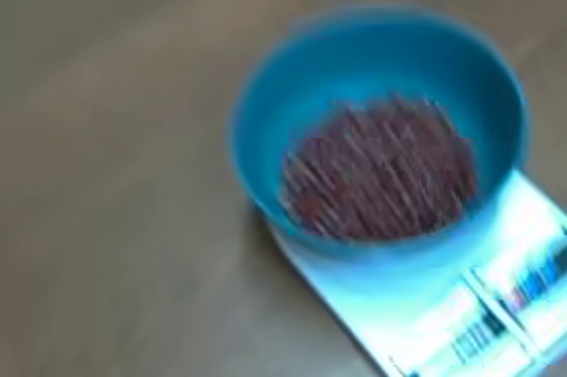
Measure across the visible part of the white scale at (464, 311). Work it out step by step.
Physical span ≈ 15.7 cm
Edge pixels: (361, 344), (541, 193)
Apparent span = √((541 - 361)² + (344 - 193)²) = 235 px
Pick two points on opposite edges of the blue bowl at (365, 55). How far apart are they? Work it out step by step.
Physical span ≈ 17.5 cm
Edge pixels: (231, 144), (522, 111)
Apparent span = √((522 - 231)² + (144 - 111)²) = 293 px
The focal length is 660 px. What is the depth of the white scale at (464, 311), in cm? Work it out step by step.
Depth = focal length · physical span / apparent span = 660 · 15.7 / 235 = 44.1 cm
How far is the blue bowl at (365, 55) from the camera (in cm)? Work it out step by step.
Depth = focal length · physical span / apparent span = 660 · 17.5 / 293 = 39.4 cm
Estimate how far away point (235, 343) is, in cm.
43.9
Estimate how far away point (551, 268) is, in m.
0.413
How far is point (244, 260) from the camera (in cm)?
47.0
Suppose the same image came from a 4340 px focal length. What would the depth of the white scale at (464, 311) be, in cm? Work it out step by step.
Depth = focal length · physical span / apparent span = 4340 · 15.7 / 235 = 289.9 cm
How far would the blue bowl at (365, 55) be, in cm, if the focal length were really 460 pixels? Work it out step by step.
Depth = focal length · physical span / apparent span = 460 · 17.5 / 293 = 27.5 cm
